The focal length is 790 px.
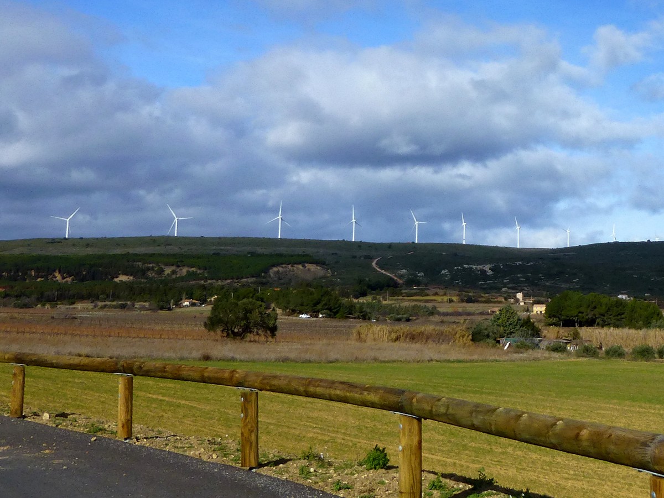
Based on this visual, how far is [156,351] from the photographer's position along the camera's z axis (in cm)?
3734

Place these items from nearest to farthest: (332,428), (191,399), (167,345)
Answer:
(332,428), (191,399), (167,345)

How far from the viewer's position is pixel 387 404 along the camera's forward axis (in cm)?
646

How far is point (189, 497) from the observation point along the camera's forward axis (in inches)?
249

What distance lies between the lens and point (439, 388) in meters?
26.6

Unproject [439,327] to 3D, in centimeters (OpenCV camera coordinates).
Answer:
(825, 602, 6019)

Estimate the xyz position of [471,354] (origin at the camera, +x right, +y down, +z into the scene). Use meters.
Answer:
(8.70, 6.54, 48.91)

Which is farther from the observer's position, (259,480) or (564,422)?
(259,480)

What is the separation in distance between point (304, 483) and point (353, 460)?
2.49 meters

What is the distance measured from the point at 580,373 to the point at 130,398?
106 ft

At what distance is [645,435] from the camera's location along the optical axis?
4.60m

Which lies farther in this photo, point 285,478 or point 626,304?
point 626,304

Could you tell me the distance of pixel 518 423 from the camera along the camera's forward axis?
5.42 meters

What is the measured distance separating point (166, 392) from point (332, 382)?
580 inches

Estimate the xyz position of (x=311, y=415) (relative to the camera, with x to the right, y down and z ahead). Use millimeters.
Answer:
(-459, 3796, 17844)

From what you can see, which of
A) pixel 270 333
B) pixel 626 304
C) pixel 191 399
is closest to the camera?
pixel 191 399

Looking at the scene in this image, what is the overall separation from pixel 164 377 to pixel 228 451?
113 cm

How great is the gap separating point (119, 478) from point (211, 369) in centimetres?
172

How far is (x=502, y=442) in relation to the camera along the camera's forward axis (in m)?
15.5

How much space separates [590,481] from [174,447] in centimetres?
647

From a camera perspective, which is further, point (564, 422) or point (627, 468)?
point (627, 468)

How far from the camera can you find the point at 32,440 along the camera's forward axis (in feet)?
29.1

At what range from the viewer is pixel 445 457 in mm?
13156
